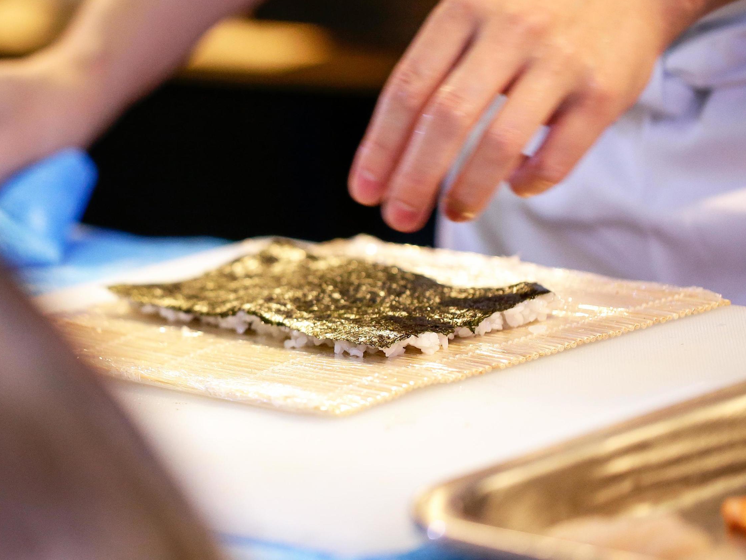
(1) How long is the sushi roll in progress? In centimetres, please. Leave out the unit.
Solution: 20.5
(2) distance camera the sushi roll in progress
In centimetres, please. Leave out the unit.
Solution: 71.2
